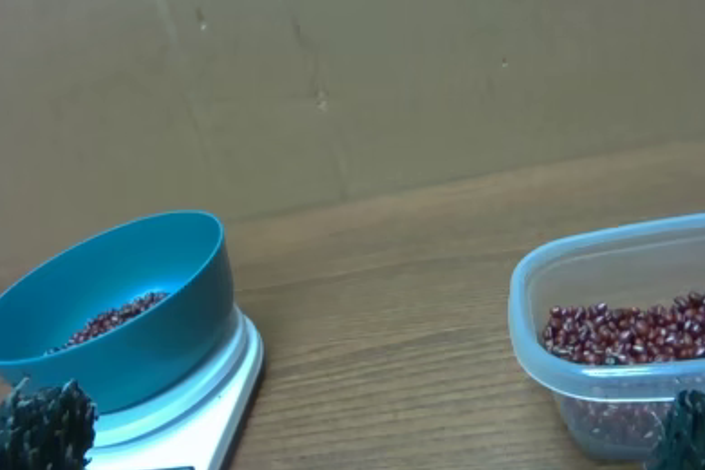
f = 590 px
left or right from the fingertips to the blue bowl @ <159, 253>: Left
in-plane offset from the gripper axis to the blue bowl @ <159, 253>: Left: 18 cm, down: 16 cm
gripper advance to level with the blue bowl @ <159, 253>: 33 cm
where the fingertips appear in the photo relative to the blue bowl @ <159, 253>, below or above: Below
